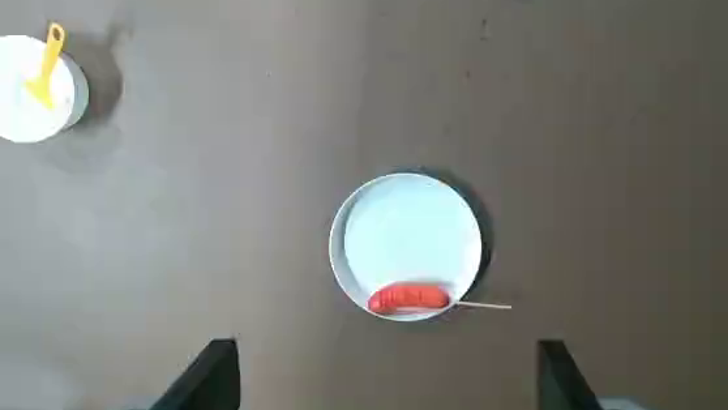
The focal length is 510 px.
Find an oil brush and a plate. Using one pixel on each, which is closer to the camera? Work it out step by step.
Oil brush: at (51, 68), depth ~ 56.4 cm
Plate: at (407, 220), depth ~ 62.1 cm
Depths: 56.4 < 62.1
Answer: oil brush
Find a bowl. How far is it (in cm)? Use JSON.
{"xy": [65, 105], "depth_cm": 58.5}
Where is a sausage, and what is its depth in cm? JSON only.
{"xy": [407, 298], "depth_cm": 60.9}
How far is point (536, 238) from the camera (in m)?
0.628
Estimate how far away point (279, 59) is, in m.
0.603
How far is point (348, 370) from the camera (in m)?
0.648
